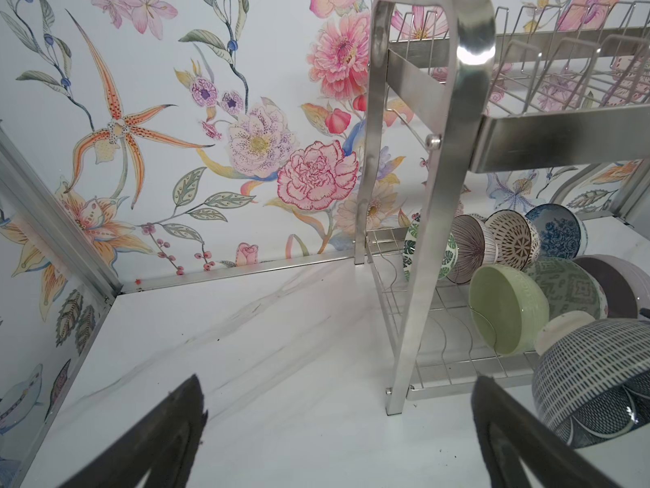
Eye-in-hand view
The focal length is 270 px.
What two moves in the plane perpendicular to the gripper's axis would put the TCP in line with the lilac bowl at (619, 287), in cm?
right: 36.8, then down: 12.5
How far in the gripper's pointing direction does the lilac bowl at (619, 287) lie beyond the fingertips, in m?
0.225
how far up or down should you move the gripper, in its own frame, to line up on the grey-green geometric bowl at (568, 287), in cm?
down: 13.8
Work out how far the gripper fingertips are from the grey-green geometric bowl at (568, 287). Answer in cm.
42.6
